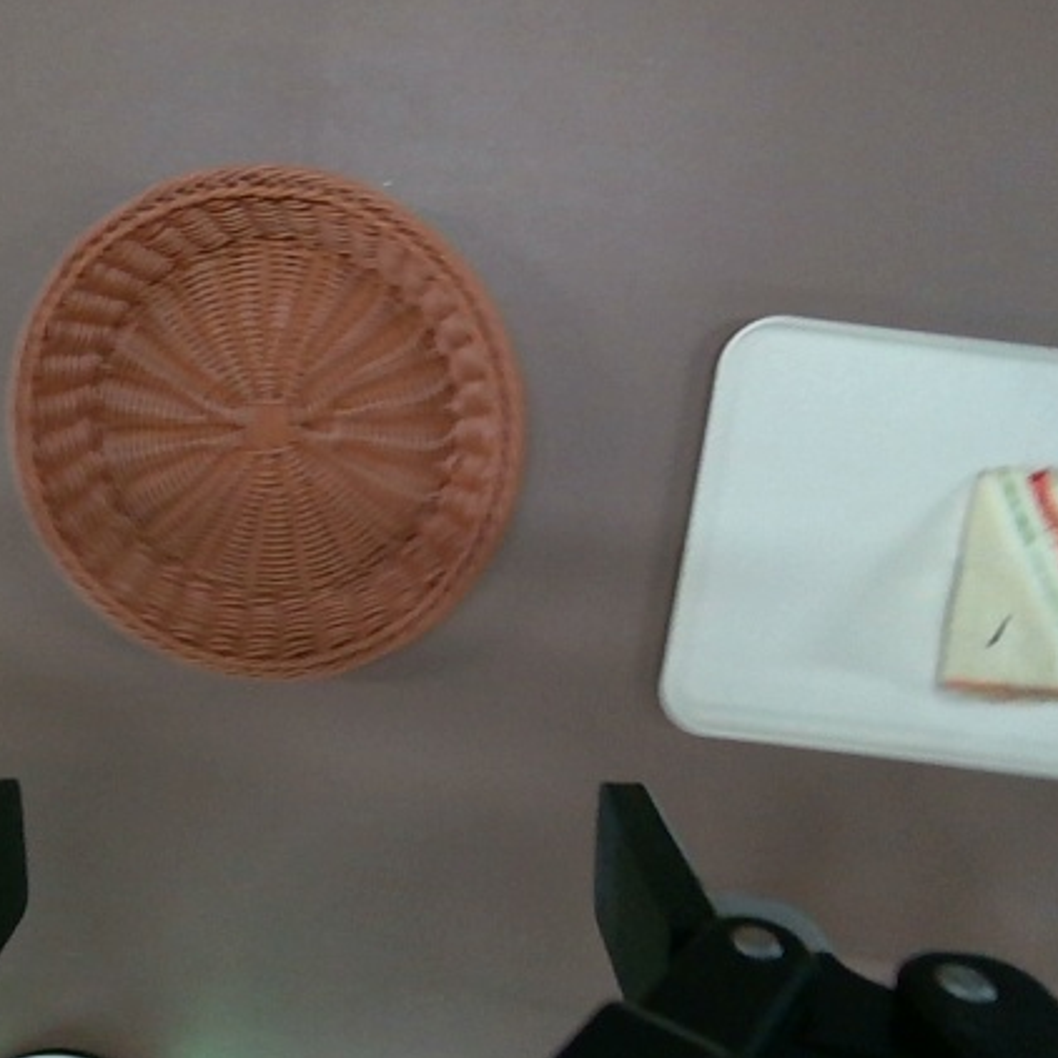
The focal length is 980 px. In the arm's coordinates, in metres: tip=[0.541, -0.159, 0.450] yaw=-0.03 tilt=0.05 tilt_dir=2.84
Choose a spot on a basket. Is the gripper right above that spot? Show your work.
Basket: pixel (269, 419)
Where the gripper would land: (400, 461)
Gap right in the picture: about -0.080 m
Gap up in the picture: about 0.026 m
Picture right, in the arm's axes = (cos(yaw), sin(yaw)) = (cos(-0.03), sin(-0.03)) = (1.000, -0.030)
Picture up, in the arm's axes = (-sin(yaw), cos(yaw)) = (0.030, 1.000)
Move = gap right * picture right + gap up * picture up = -0.080 * (1.000, -0.030) + 0.026 * (0.030, 1.000) = (-0.079, 0.028) m
New position = tip + move = (0.541, -0.159) + (-0.079, 0.028) = (0.462, -0.131) m
Distance to move = sqrt((-0.079)^2 + 0.028^2) = 0.084 m
Lined up (within 0.02 m)? 0.084 >= 0.02, so no
